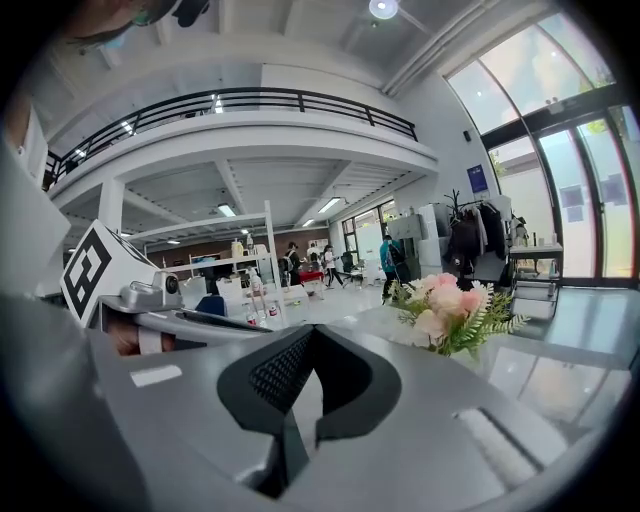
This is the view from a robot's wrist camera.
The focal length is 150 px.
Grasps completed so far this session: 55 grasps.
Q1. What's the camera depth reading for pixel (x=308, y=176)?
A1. About 2.9m.

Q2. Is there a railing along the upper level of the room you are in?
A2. Yes, a black one.

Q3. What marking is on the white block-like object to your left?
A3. A black-and-white square marker pattern

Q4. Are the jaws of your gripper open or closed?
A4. Open

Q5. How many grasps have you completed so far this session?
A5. I have completed 55 grasps so far this session.

